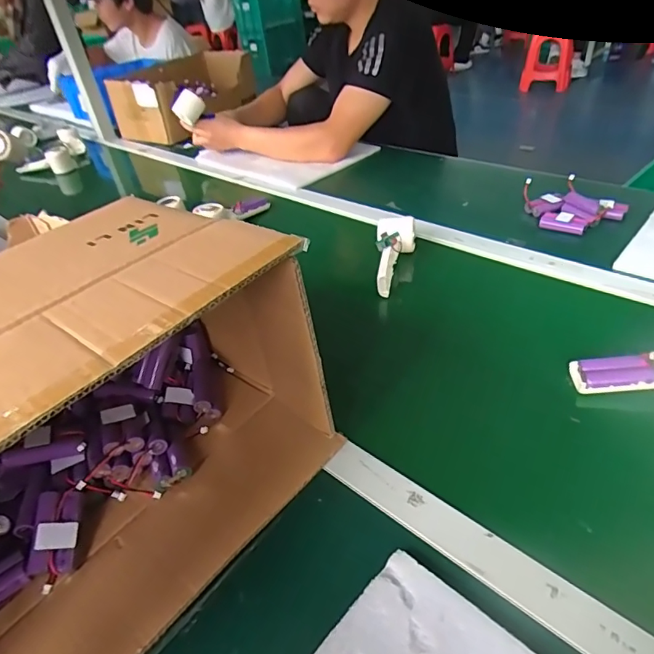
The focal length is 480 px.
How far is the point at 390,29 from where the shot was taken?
41.62 inches

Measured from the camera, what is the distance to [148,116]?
4.428 feet

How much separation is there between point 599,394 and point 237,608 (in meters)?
0.42

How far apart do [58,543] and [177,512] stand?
9.7 cm

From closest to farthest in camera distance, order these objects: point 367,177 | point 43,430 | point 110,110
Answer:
point 43,430, point 367,177, point 110,110

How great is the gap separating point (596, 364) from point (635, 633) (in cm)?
26.3

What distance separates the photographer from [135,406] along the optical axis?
0.50 metres

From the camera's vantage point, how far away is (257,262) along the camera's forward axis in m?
0.34

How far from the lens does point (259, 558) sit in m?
0.41

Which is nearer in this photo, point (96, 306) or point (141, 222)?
point (96, 306)

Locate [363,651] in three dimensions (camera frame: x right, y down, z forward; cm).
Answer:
(2.5, 22.9, 34.1)

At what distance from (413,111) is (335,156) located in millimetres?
273

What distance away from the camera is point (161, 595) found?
1.266 feet

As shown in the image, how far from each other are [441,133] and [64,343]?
1254 mm

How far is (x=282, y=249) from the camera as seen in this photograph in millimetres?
349

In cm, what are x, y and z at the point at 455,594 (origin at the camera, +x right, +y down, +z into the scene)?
(9.7, 20.2, 36.4)

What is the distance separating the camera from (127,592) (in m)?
0.39

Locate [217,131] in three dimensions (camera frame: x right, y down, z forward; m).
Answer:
(-0.264, -0.469, 1.160)

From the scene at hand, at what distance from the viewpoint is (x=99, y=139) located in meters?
1.51

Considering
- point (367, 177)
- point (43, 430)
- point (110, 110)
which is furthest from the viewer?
point (110, 110)

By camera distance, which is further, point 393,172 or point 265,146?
point 393,172

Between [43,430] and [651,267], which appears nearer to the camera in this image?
[43,430]

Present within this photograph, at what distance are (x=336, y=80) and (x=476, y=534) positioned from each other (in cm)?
119.4
